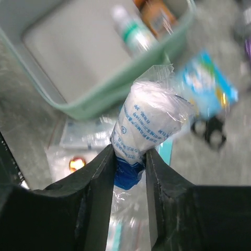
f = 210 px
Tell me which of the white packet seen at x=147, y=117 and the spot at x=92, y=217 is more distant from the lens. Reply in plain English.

It's the white packet seen at x=147, y=117.

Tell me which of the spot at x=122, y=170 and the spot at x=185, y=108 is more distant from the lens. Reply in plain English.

It's the spot at x=122, y=170.

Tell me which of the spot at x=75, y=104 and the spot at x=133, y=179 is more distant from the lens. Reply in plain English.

It's the spot at x=75, y=104.

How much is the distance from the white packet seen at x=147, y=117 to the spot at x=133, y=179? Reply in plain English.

Just about 0.053 m.

